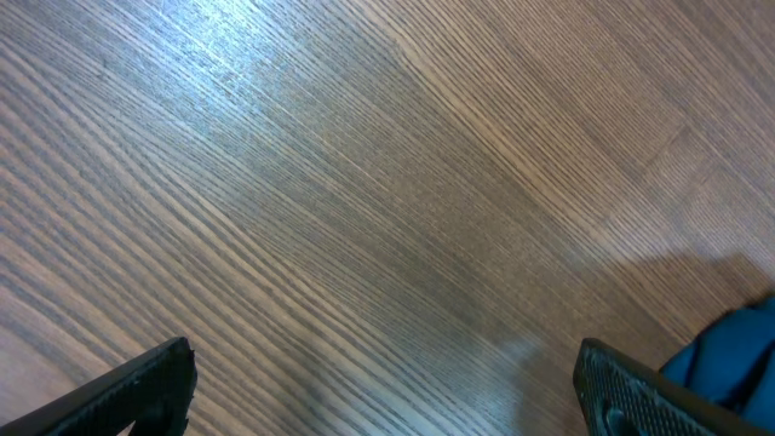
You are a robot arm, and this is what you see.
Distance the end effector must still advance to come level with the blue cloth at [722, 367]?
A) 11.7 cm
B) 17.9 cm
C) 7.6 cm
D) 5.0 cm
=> A)
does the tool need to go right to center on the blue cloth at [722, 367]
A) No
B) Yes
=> B)
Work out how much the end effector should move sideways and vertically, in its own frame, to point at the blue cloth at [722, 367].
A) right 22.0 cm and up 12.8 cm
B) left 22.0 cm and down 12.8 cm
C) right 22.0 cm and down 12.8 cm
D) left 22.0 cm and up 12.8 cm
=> C)
